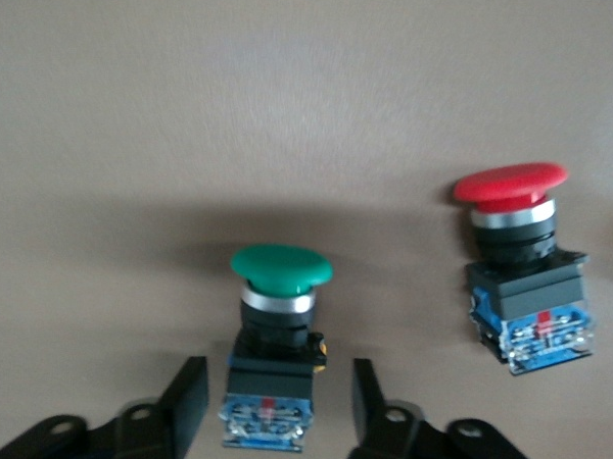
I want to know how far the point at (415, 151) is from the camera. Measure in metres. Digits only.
0.166
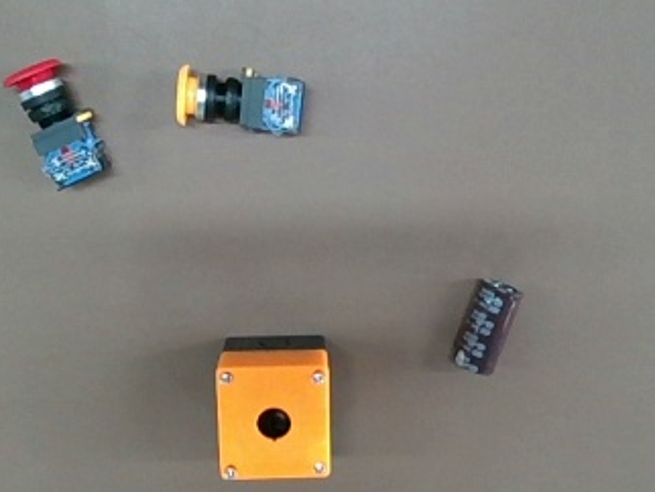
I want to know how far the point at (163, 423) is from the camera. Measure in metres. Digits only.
0.570
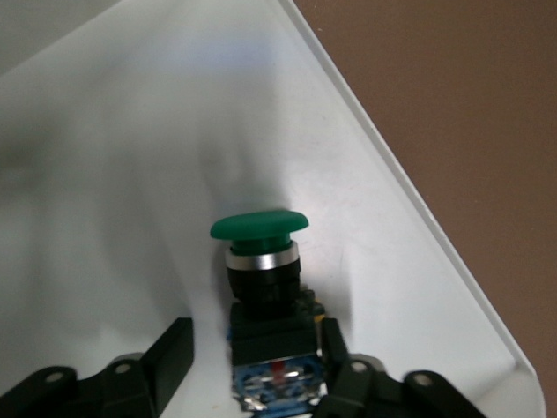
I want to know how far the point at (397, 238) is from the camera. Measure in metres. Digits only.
0.158
